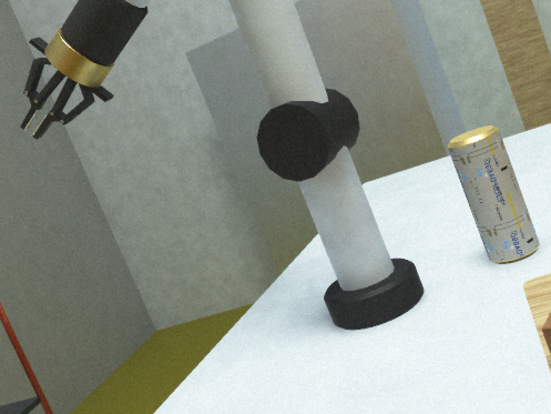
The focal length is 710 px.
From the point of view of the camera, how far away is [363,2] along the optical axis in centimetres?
228.6

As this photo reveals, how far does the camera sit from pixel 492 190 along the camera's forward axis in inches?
27.46

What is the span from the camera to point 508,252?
0.710 metres

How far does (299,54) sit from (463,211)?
1.319 ft

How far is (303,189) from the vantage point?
2.331ft

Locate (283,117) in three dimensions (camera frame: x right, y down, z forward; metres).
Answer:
(0.007, -0.085, 0.674)

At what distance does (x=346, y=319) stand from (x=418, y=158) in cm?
173.7

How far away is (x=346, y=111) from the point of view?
70.9 centimetres

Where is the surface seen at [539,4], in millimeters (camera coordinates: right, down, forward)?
(1008, -771, 2695)

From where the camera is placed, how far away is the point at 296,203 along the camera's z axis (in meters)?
2.587

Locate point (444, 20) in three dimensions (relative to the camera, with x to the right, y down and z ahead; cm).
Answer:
(67.2, -74.3, 281.9)

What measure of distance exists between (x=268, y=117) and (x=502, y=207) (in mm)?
247

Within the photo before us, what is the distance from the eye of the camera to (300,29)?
26.86 inches

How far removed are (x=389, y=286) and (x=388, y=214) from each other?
0.437 meters

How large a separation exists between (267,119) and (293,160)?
0.046 metres

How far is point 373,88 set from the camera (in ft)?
7.737

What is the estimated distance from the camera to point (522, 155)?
3.743ft
